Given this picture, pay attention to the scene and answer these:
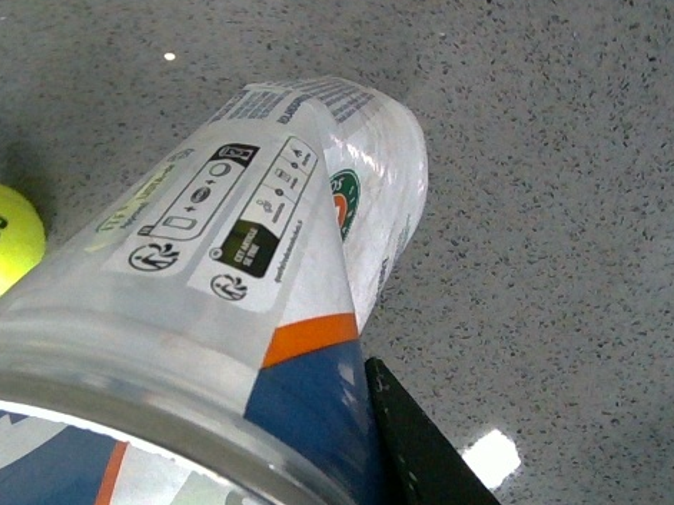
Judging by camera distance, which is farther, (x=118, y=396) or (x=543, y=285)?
(x=543, y=285)

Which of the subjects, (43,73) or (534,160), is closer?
(534,160)

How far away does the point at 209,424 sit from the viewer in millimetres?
61

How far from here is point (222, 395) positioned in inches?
2.49

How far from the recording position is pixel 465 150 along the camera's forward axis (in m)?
0.297

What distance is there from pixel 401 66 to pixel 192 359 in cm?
25.6

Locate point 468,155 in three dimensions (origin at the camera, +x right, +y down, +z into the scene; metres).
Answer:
(0.067, -0.049, 0.297)

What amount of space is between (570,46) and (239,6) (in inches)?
6.52

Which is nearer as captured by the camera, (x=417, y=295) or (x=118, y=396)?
(x=118, y=396)

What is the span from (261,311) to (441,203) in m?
0.241

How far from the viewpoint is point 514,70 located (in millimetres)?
285

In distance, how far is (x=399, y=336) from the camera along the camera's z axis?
32.2cm

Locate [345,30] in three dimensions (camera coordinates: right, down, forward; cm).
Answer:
(0.4, -11.3, 29.3)

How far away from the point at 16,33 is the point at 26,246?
4.92 inches

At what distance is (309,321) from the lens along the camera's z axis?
7.8 centimetres

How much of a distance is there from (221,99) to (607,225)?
0.211 meters

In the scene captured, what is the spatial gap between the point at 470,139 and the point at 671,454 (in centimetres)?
20.2

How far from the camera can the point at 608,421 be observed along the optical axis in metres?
0.318

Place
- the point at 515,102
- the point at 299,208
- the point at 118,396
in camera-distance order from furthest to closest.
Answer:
the point at 515,102
the point at 299,208
the point at 118,396

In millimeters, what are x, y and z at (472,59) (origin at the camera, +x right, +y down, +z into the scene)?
(67, -95, 288)

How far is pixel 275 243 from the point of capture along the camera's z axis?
8.4 cm

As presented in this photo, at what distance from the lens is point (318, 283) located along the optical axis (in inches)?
3.35

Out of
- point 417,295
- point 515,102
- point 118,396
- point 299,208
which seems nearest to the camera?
point 118,396
